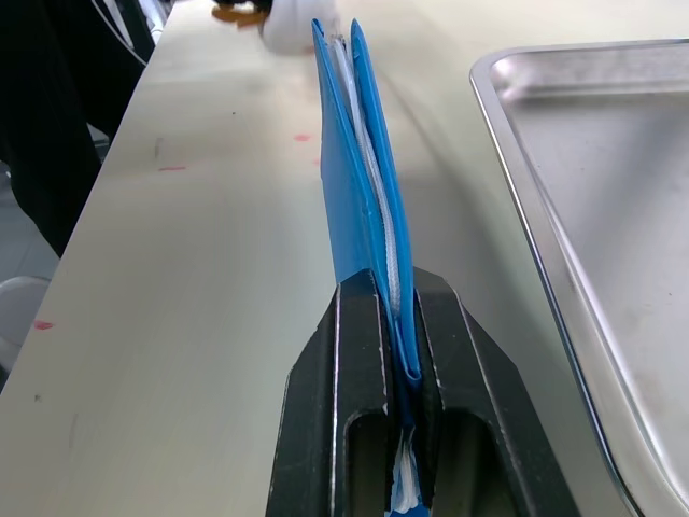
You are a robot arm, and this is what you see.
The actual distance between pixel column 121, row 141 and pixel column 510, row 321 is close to 26.1 cm.
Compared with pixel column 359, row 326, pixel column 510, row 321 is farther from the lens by 8.7 cm.
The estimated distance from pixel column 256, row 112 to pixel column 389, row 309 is 25.0 cm.
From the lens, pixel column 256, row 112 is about 28.8 cm away.
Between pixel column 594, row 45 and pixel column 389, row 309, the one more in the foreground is pixel column 389, row 309.
